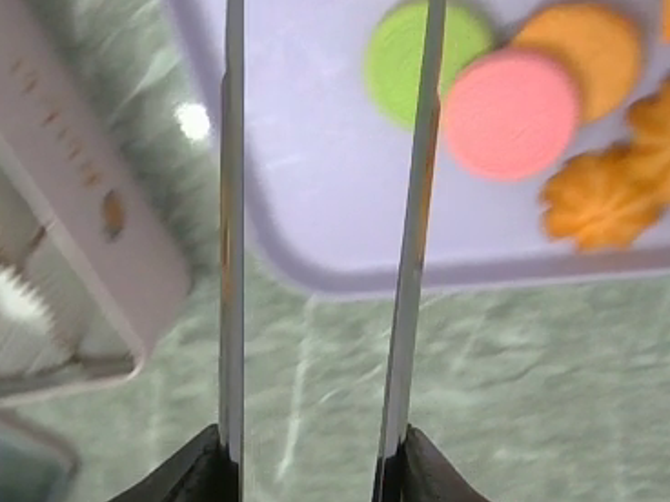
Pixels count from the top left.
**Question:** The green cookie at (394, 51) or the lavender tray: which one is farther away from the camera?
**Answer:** The lavender tray

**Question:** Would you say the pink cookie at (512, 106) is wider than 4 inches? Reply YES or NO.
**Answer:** NO

